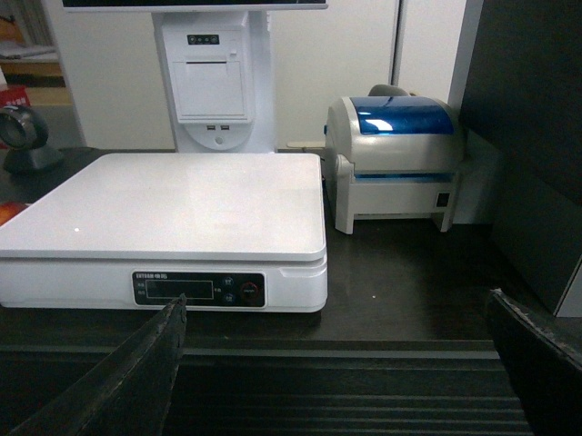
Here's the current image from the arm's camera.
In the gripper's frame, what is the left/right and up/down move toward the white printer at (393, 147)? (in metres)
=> right by 0.110 m, down by 0.082 m
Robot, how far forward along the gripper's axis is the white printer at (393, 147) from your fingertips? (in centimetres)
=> approximately 39.2 cm
